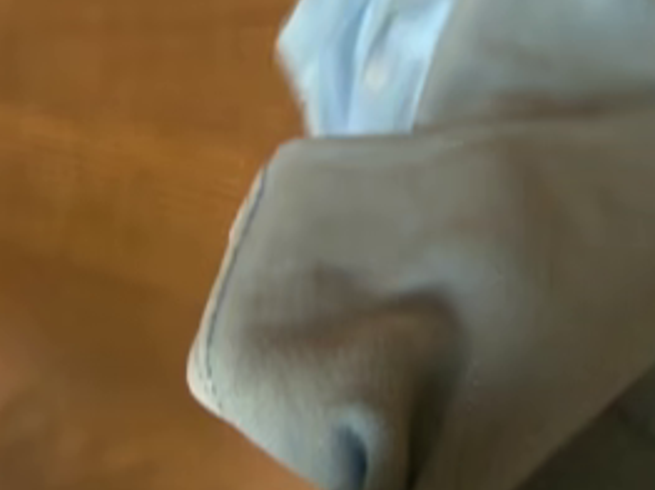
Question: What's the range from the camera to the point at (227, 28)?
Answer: Around 340 millimeters

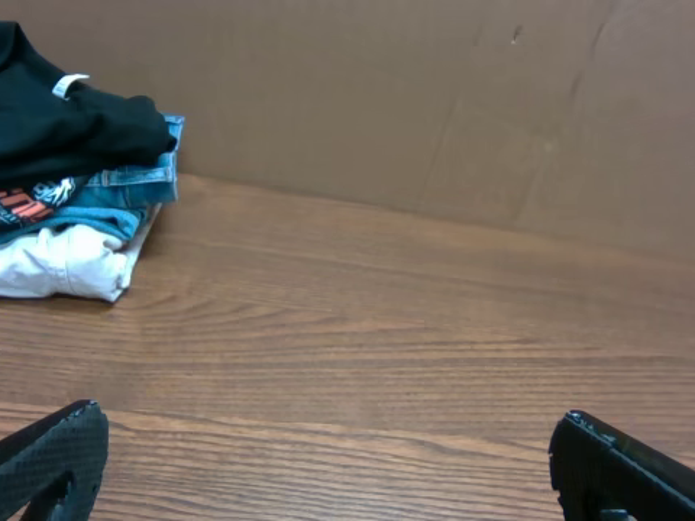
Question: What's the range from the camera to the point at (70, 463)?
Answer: Around 81 millimeters

